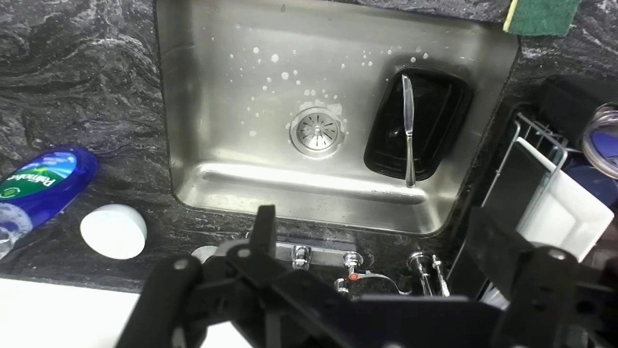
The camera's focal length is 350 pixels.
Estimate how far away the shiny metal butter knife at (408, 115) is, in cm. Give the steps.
Real size: about 23.5 cm
Opposite edges: (407, 76), (411, 187)
Apparent size = sqrt((411 - 407)^2 + (187 - 76)^2) = 111 px
Depth = focal length * real size / apparent size = 350 * 23.5 / 111 = 74.1 cm
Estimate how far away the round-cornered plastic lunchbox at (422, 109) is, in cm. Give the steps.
Real size: about 23.1 cm
Opposite edges: (393, 177), (439, 72)
Apparent size = sqrt((439 - 393)^2 + (177 - 72)^2) = 115 px
Depth = focal length * real size / apparent size = 350 * 23.1 / 115 = 70.3 cm
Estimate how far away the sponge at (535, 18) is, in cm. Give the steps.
Real size: about 8.7 cm
Opposite edges: (505, 18), (573, 18)
Apparent size = 573 - 505 = 68 px
Depth = focal length * real size / apparent size = 350 * 8.7 / 68 = 44.8 cm
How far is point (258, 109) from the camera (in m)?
0.733
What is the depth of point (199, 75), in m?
0.701
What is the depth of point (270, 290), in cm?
9.3
